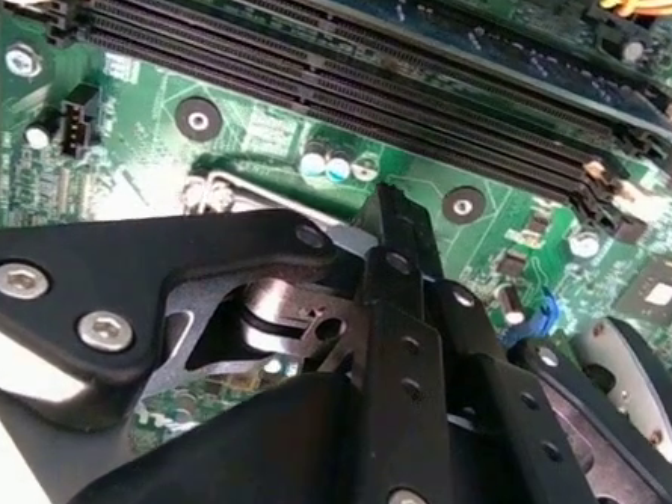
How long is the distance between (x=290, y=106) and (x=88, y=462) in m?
0.100

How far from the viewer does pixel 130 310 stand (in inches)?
3.11

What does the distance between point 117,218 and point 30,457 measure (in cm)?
11.5

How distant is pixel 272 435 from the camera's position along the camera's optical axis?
2.99 inches

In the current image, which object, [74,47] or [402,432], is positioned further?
[74,47]

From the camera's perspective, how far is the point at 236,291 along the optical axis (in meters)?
0.115

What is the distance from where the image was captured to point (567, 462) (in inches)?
3.35

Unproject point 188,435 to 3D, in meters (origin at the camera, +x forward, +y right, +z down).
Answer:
(0.072, -0.018, 0.022)

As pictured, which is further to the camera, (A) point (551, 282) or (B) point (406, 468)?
(A) point (551, 282)

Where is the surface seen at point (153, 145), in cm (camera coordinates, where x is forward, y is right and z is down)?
(16.1, -4.9, -2.8)

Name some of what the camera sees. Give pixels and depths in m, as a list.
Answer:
- green motherboard [245, 133]: 0.158 m

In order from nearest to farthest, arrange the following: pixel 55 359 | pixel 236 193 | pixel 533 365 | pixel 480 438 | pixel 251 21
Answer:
pixel 55 359 < pixel 480 438 < pixel 533 365 < pixel 251 21 < pixel 236 193

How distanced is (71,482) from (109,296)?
23mm

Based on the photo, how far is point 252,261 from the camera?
4.03 inches

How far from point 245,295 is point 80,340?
0.147 ft

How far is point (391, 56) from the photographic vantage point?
14.2cm

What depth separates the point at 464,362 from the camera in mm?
107

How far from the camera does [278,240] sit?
111mm
